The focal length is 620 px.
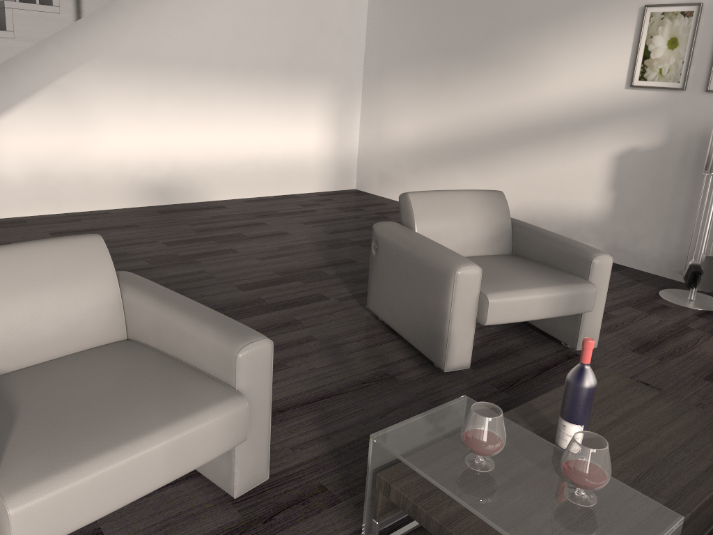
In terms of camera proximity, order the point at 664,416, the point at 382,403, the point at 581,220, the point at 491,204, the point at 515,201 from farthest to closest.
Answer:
the point at 515,201, the point at 581,220, the point at 491,204, the point at 382,403, the point at 664,416

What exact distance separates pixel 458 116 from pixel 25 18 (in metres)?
3.70

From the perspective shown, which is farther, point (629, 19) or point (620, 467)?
point (629, 19)

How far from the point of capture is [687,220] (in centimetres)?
443

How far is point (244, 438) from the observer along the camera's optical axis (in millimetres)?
1760

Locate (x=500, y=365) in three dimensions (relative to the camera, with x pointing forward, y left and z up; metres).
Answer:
(2.97, -0.69, -0.59)

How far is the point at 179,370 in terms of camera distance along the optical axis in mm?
1859

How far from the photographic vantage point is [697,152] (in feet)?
14.2

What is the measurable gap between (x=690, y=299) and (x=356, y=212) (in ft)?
9.86

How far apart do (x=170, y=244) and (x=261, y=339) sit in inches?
116

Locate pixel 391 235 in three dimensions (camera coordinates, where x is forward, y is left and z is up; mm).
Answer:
(3181, -181, 44)

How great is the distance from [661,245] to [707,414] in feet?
8.97

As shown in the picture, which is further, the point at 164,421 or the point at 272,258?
the point at 272,258

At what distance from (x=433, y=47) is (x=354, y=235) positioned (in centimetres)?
220

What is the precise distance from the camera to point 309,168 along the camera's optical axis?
22.2 feet

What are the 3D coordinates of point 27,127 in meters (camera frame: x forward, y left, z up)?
(4.90, 2.61, 0.92)

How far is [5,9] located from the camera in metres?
3.77

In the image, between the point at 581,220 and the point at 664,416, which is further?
the point at 581,220

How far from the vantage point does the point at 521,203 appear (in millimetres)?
5503

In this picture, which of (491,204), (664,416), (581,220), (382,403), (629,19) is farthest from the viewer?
(581,220)

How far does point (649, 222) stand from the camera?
464cm

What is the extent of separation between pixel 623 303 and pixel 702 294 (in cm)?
72

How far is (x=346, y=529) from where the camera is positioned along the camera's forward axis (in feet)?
6.01
